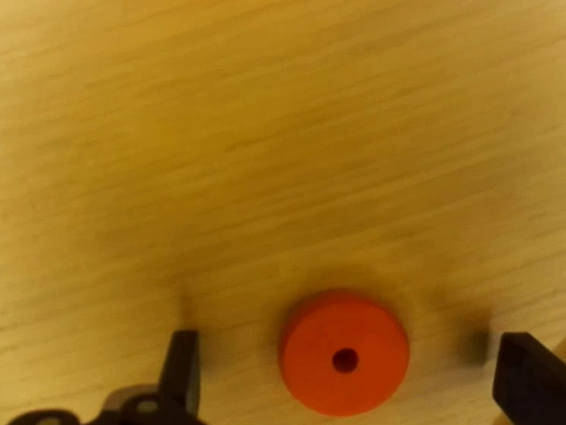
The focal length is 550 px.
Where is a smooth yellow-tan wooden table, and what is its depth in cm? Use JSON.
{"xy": [61, 112], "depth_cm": 14.3}
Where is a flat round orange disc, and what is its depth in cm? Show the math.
Position in the image: (364, 389)
Edge pixels: (278, 352), (409, 352)
Apparent size = 409 - 278 = 131 px
Actual size: about 3.6 cm
Distance = focal length * actual size / apparent size = 550 * 3.6 / 131 = 15.1 cm
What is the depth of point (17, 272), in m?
0.155
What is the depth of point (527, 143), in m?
0.148
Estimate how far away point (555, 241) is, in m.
0.157
